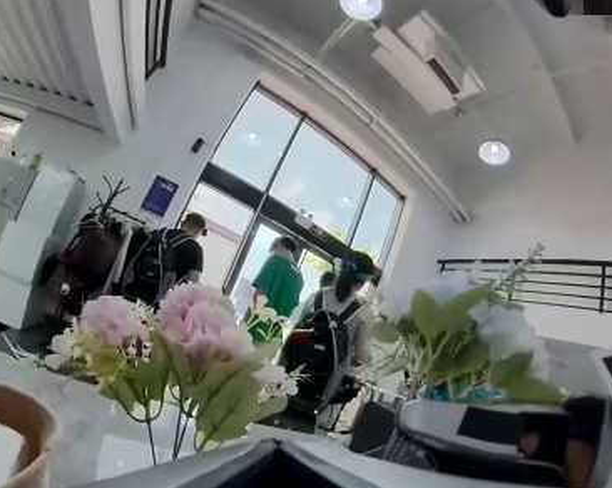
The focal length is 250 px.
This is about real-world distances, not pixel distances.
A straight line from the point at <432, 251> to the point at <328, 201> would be 2.6 metres long.
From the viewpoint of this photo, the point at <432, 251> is 5.4 metres away.
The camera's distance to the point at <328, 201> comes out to 4.6 metres.
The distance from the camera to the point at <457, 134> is 4.8 metres.
